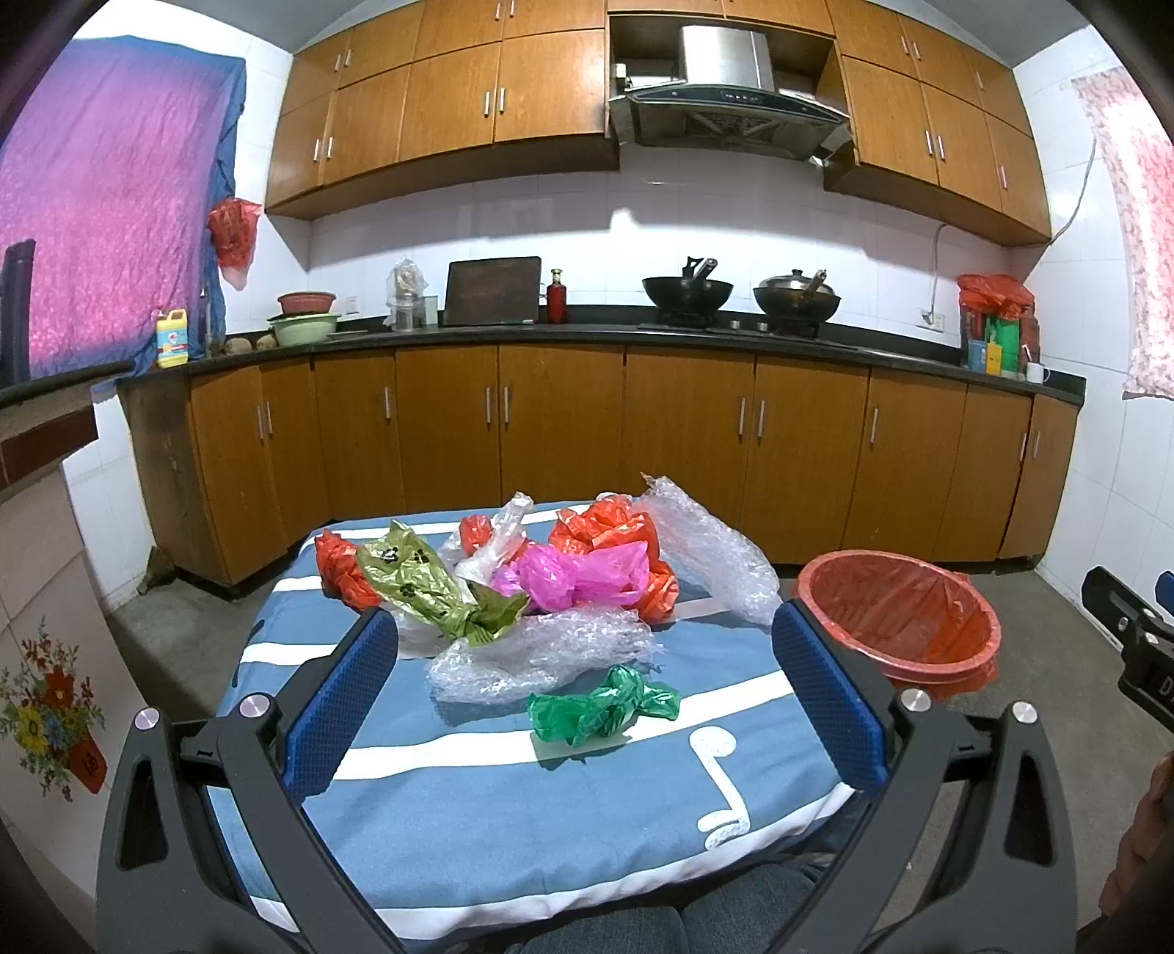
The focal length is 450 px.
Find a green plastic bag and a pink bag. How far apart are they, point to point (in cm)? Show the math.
Green plastic bag: at (621, 697), depth ≈ 29.0 cm
Pink bag: at (613, 577), depth ≈ 34.9 cm
Offset across the image ≈ 7.5 cm
Depth offset = 34.9 - 29.0 = 5.9 cm
Total distance = sqrt(offset across the image^2 + depth offset^2) = sqrt(7.5^2 + 5.9^2) = 9.5 cm
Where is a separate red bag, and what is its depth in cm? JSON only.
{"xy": [344, 581], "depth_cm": 42.0}
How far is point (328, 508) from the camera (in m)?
1.600
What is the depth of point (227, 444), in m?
1.078
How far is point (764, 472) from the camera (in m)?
1.308
